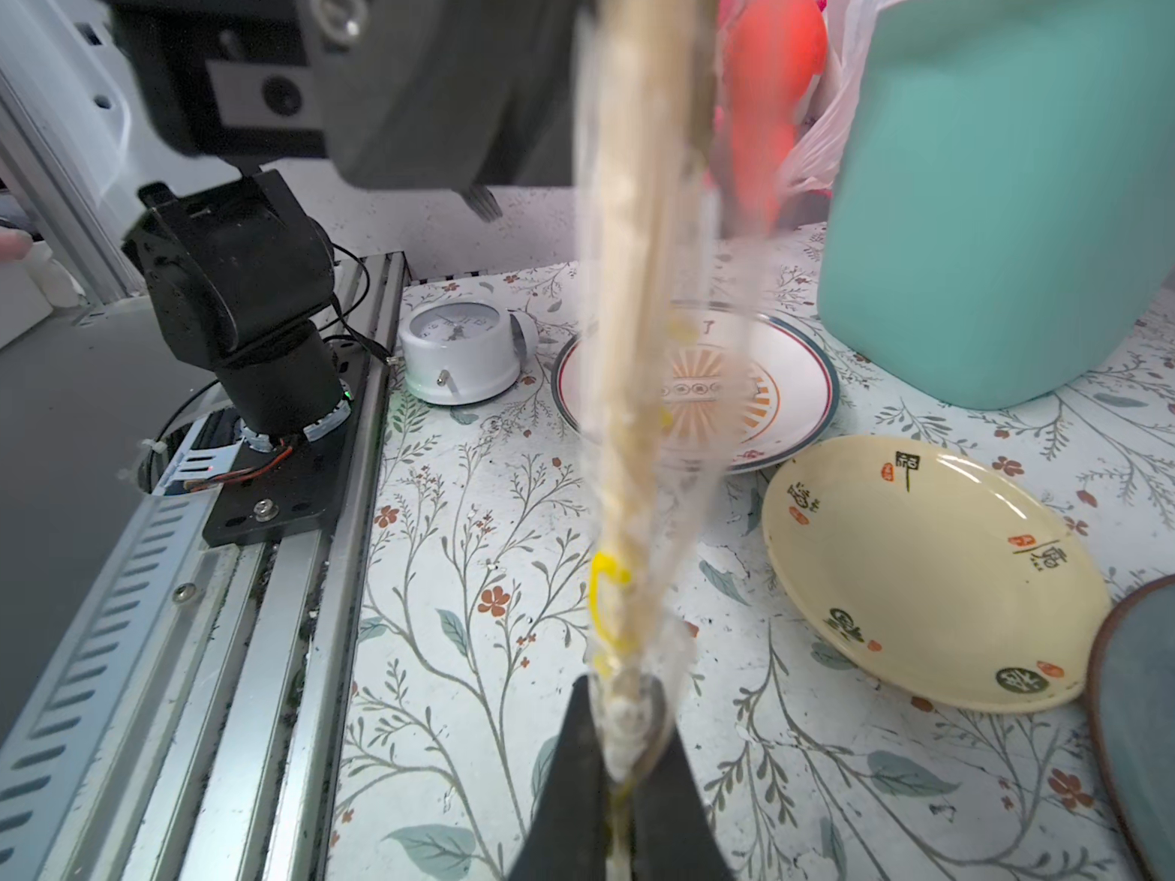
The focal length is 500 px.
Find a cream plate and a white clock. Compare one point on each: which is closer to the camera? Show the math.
Cream plate: at (948, 582), depth: about 25.0 cm
White clock: at (467, 344), depth: about 35.4 cm
Depths: 25.0 < 35.4
Closer to the camera: cream plate
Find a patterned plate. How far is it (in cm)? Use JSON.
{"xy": [797, 385], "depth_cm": 36.1}
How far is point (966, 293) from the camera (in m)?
0.314
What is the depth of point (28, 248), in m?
0.476
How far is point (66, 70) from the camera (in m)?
0.217
